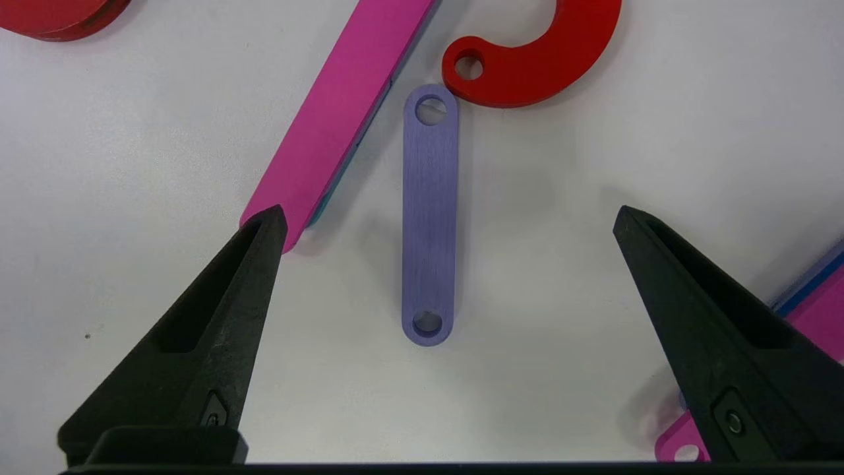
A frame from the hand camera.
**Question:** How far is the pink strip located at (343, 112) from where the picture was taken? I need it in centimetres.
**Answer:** 13.7

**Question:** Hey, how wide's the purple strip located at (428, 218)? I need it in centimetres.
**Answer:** 1.9

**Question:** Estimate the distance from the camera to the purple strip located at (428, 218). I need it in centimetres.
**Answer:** 14.6

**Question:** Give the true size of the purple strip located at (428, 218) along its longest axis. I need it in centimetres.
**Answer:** 8.9

